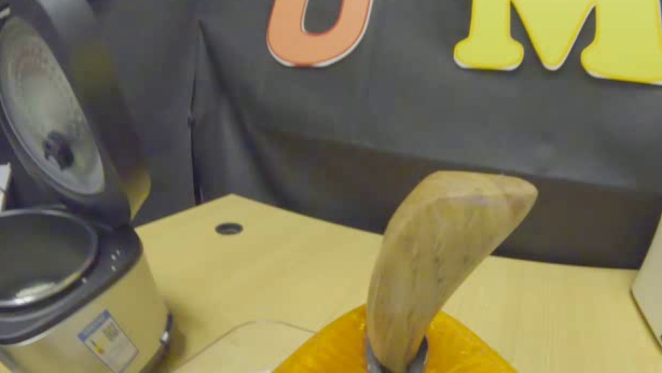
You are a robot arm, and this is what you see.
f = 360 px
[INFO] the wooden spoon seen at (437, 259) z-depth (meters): 0.087
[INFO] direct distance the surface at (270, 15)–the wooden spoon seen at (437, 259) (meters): 0.911
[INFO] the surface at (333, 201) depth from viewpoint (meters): 0.766
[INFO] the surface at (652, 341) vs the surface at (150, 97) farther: surface at (150, 97)
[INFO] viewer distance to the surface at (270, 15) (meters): 0.812
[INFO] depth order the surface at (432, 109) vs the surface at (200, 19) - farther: surface at (200, 19)
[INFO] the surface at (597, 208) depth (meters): 0.428
